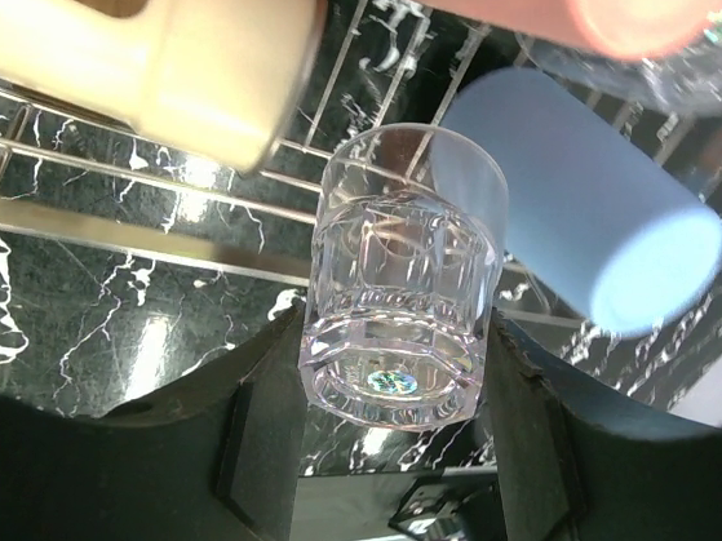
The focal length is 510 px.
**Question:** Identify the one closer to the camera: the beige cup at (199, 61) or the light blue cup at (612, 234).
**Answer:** The beige cup

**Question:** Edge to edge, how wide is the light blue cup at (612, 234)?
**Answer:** 2.6in

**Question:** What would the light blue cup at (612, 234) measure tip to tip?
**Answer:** 5.7in

